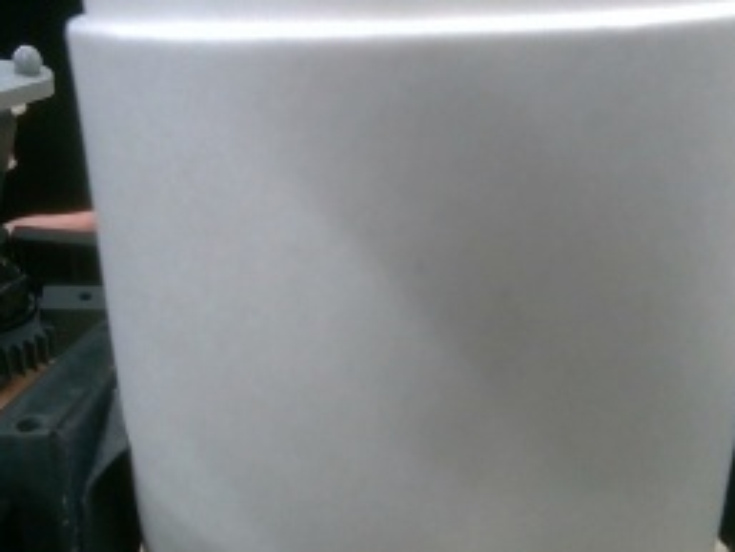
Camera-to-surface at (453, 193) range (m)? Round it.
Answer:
0.04 m
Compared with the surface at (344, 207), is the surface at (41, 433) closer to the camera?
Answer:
no
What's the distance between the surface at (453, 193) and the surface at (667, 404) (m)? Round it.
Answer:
0.03 m
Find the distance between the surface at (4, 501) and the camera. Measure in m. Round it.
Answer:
0.06 m
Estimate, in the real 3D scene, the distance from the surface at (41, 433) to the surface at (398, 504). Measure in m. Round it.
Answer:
0.04 m
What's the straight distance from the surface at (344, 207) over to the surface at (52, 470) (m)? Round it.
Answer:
0.04 m
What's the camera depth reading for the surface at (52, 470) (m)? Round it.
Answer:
0.06 m
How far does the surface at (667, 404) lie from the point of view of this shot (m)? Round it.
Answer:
0.05 m
